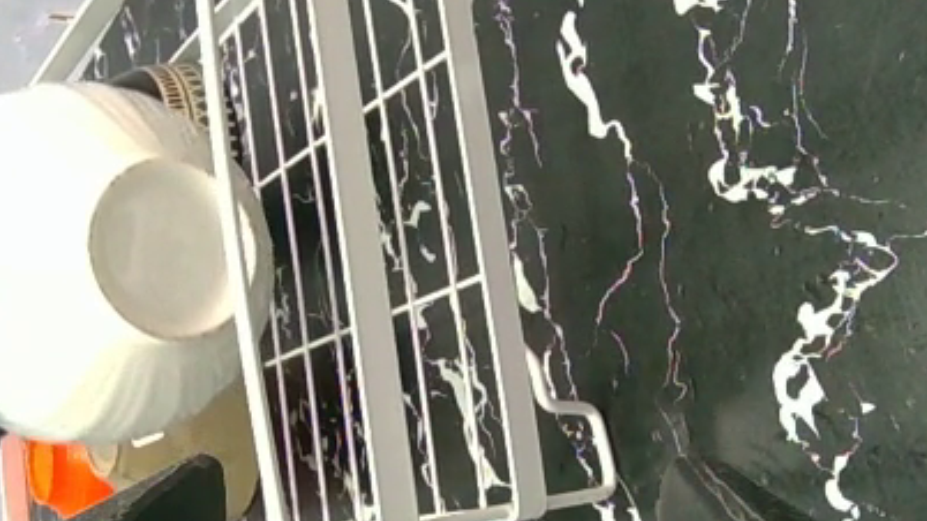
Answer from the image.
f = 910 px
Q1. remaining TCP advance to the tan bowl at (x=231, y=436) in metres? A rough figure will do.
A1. Approx. 0.17 metres.

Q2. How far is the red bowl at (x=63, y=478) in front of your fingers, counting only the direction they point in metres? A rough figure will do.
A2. Approx. 0.19 metres.

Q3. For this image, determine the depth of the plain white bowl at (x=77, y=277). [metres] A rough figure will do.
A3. Approx. 0.25 metres.

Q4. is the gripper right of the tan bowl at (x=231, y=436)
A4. Yes.

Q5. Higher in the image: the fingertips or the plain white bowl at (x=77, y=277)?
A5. The plain white bowl at (x=77, y=277).

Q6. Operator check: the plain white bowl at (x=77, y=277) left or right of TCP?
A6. Left.

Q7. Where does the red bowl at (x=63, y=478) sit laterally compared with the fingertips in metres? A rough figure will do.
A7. 0.22 metres to the left.

